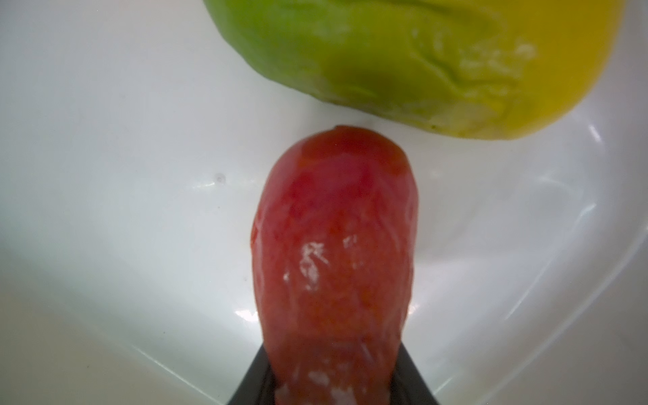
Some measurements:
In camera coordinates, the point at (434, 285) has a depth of 0.109 m.
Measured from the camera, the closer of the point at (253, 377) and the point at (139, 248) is the point at (253, 377).
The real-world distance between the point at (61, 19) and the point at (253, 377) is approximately 0.142 m.
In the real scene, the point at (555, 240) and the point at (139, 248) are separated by 0.190 m, point to point.
